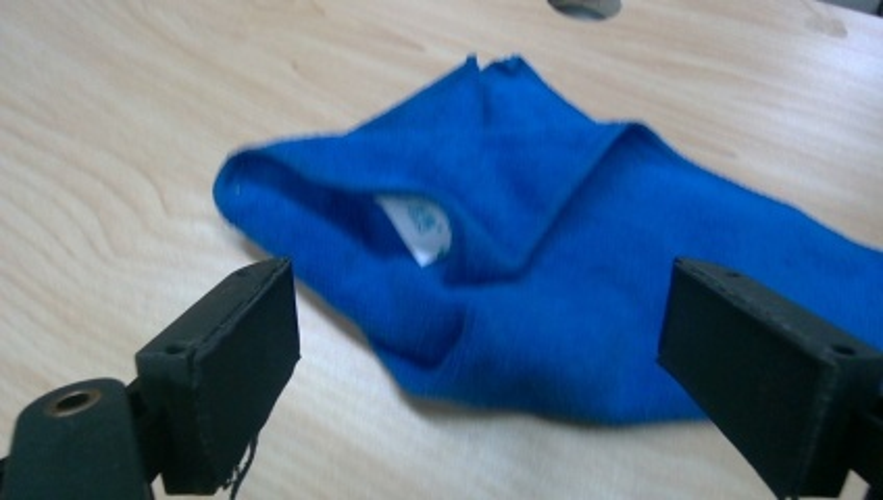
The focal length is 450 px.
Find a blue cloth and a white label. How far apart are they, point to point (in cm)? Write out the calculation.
Blue cloth: pixel (542, 240), depth ~ 17.9 cm
White label: pixel (417, 228), depth ~ 16.8 cm
Gap across the image ~ 4.9 cm
Depth gap = 17.9 - 16.8 = 1.1 cm
Total distance = sqrt(gap across the image**2 + depth gap**2) = sqrt(4.9**2 + 1.1**2) = 5.0 cm
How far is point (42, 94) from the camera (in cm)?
23.3
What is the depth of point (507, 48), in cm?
26.6
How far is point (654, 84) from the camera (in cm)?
25.3
